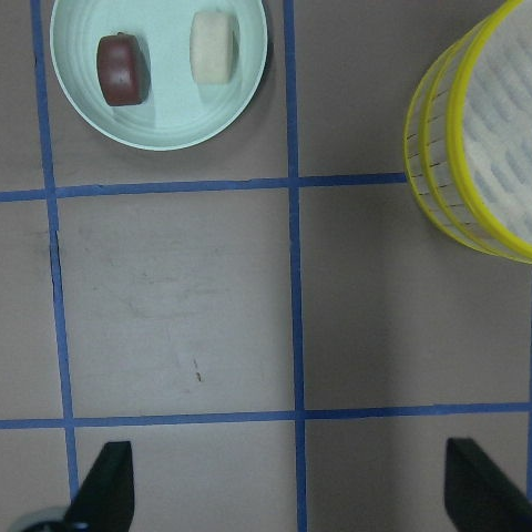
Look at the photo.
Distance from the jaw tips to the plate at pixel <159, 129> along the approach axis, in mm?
353 mm.
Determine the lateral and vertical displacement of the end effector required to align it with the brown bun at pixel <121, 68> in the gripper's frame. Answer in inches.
Aligning the claw with the brown bun at pixel <121, 68> in the end effector's frame takes 4.9 in left and 8.0 in up.
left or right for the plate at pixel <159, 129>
Looks like left.
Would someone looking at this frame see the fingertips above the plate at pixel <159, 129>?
No.
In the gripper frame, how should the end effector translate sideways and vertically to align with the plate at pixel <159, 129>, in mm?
The sideways and vertical offset from the gripper's axis to the plate at pixel <159, 129> is 96 mm left and 155 mm up.
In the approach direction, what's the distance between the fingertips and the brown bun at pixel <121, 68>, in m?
The brown bun at pixel <121, 68> is 0.320 m ahead.
